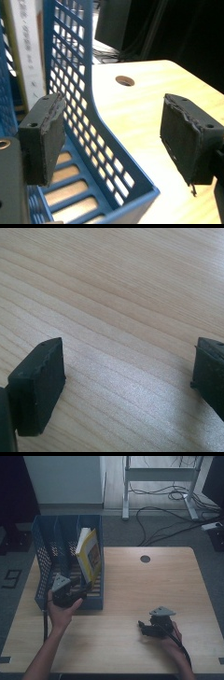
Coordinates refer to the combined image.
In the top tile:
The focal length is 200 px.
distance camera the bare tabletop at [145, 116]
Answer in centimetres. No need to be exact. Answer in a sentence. The range from the camera to the bare tabletop at [145, 116] is 39 centimetres.
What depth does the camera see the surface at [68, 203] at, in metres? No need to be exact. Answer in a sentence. The camera is separated from the surface at [68, 203] by 0.22 metres.
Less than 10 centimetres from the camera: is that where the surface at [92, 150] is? no
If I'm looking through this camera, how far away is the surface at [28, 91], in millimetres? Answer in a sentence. The depth of the surface at [28, 91] is 153 millimetres.
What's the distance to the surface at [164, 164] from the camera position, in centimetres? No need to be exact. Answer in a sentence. From the viewpoint of this photo, the surface at [164, 164] is 31 centimetres away.
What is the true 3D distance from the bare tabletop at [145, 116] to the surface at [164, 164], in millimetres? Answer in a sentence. The direct distance between the bare tabletop at [145, 116] and the surface at [164, 164] works out to 112 millimetres.
